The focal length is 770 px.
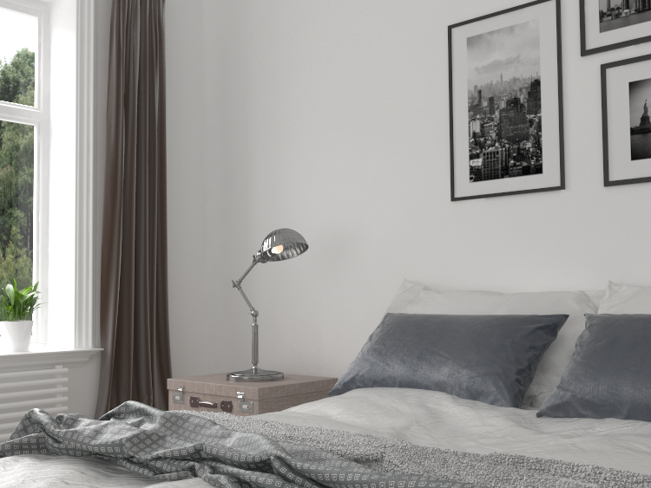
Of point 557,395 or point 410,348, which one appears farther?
point 410,348

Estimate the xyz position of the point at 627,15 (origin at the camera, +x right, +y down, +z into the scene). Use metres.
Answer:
(1.17, -0.89, 2.98)

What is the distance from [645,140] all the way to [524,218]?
58 centimetres

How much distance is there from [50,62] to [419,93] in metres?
2.14

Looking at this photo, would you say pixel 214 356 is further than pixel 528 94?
Yes

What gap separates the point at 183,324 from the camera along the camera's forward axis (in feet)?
15.0

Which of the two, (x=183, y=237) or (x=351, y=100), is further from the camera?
(x=183, y=237)

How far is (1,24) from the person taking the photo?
13.9 feet

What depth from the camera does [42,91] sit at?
171 inches

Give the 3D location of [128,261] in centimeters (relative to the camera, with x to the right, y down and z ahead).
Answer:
(-106, 9, 417)

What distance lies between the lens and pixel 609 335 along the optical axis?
7.94 feet

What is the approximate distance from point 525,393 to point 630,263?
27.2 inches

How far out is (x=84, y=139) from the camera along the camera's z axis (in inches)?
164

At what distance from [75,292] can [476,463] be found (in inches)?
118

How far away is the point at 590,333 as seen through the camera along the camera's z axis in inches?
98.3

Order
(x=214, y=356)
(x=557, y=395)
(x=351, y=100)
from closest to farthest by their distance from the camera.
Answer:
(x=557, y=395), (x=351, y=100), (x=214, y=356)

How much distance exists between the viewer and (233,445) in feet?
6.18

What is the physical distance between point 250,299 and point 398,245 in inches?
43.0

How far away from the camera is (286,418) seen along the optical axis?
242 centimetres

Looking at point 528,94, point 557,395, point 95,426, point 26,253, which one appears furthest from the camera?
point 26,253

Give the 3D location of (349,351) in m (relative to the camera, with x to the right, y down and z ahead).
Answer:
(0.12, 0.54, 3.87)

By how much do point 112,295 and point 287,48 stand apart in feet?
5.39

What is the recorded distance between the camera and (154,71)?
4373mm
